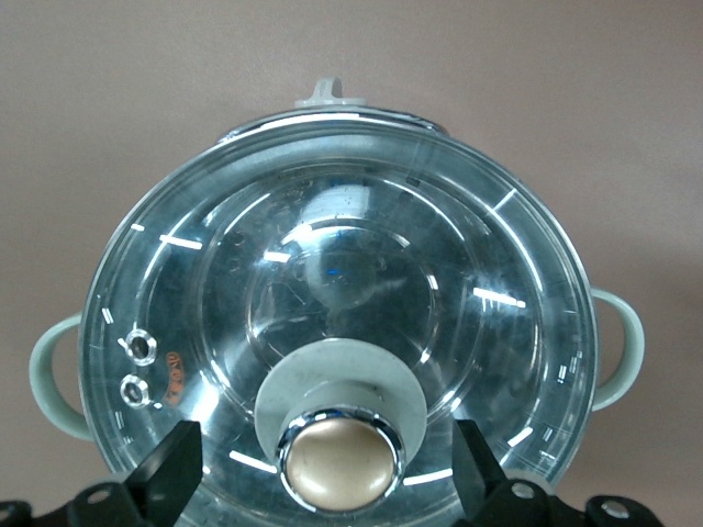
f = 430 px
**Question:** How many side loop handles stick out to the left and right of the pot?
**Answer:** There are two side loop handles, one on each side.

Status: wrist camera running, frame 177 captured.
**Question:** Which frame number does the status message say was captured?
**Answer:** The status message says frame 177 was captured.

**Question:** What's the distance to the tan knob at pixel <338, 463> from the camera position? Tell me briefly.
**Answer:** The distance from the camera to the tan knob at pixel <338, 463> is 138 millimeters.

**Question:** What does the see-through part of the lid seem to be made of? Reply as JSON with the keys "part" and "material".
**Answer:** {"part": "see-through part of the lid", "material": "glass"}

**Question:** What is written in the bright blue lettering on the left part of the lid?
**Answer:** The lettering on the left part of the lid is orange-red, not blue.

